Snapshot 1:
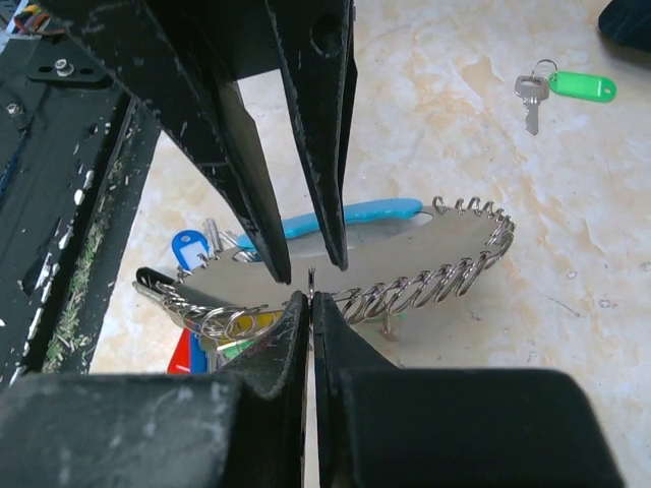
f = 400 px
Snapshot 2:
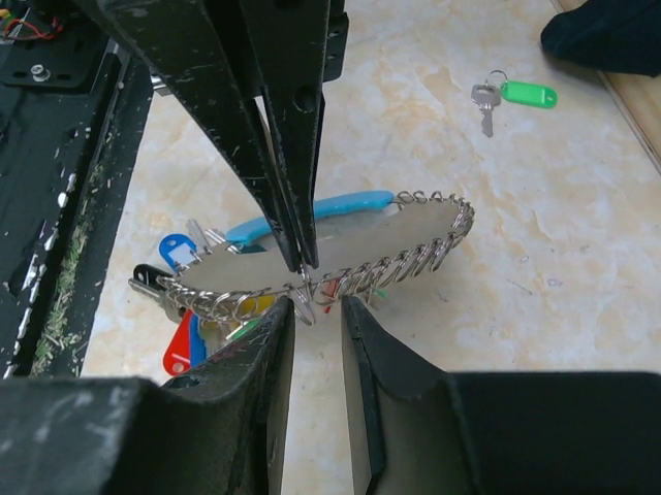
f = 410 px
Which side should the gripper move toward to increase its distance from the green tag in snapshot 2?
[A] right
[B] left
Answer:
B
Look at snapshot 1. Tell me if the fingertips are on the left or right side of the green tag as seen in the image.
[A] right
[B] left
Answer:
B
